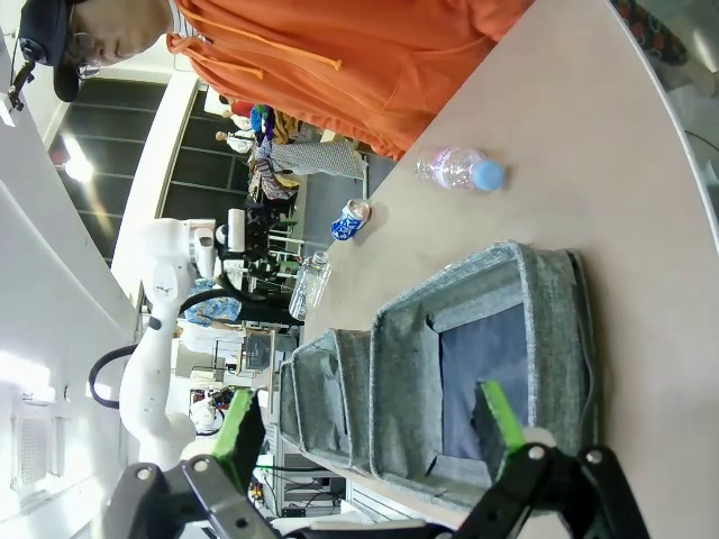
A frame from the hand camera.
Q: Which is more close to camera, pixel (41,401) or pixel (356,119)?
[A] pixel (41,401)
[B] pixel (356,119)
A: B
Q: Is pixel (531,58) or pixel (349,75) the nearer one?
[A] pixel (531,58)
[B] pixel (349,75)
A: A
Q: How much further away from here is pixel (152,108) than pixel (318,228)?
[A] 2.9 feet
[B] 5.9 feet
[C] 4.1 feet
[D] 8.4 feet
A: A
Q: What's the distance to pixel (116,383) from the camera position?
[A] 8.4 feet
[B] 14.9 feet
A: B
Q: Roughly how far is pixel (116,383) from pixel (356,119) in the actual scene?
[A] 10.4 feet
[B] 49.2 feet
[C] 17.5 feet
[D] 29.3 feet
A: C
